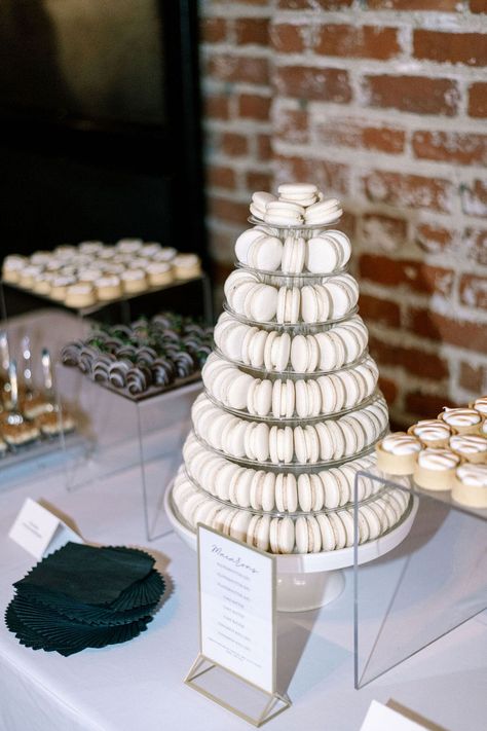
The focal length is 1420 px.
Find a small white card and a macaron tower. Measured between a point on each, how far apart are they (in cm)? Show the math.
Small white card: at (237, 608), depth ≈ 151.2 cm
Macaron tower: at (287, 391), depth ≈ 158.9 cm
Offset across the image ≈ 23.5 cm
Depth offset = 158.9 − 151.2 = 7.7 cm
Distance = √(offset across the image² + depth offset²) = √(23.5² + 7.7²) = 24.7 cm
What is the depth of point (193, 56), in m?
2.54
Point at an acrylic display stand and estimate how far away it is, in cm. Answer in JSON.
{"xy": [130, 439], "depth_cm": 218.0}
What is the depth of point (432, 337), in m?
2.15
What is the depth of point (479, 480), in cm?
140.0
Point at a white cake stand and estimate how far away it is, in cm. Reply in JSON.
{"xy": [312, 567], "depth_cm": 158.6}
